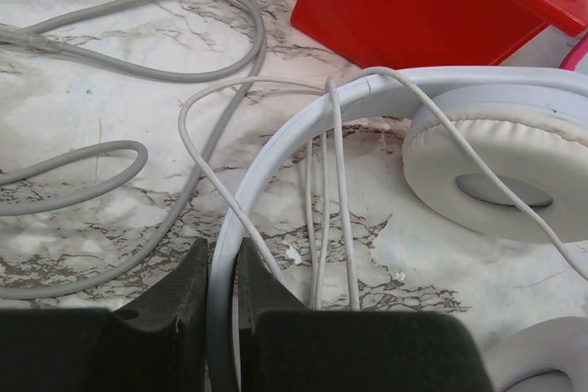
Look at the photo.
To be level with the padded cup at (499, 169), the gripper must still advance 1.3 cm.
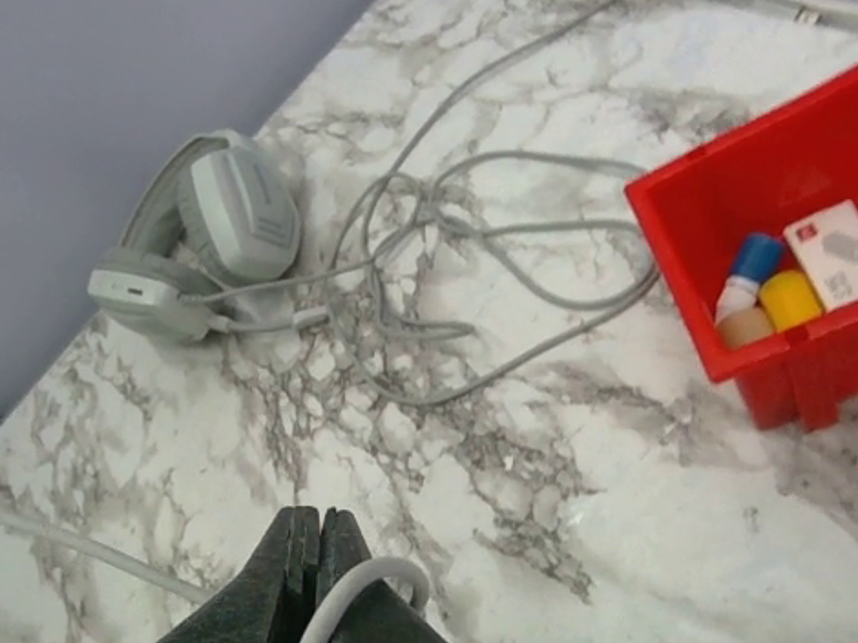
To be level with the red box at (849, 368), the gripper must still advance 14.5 cm.
